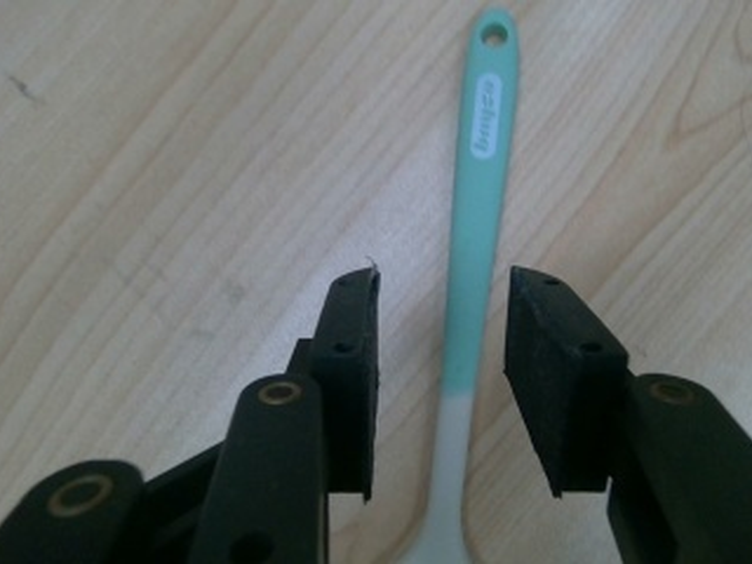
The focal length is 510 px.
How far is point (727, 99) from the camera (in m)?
0.14
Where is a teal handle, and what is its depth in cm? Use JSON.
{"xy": [492, 52], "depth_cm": 14.5}
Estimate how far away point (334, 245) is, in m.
0.15
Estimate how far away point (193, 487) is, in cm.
6.7
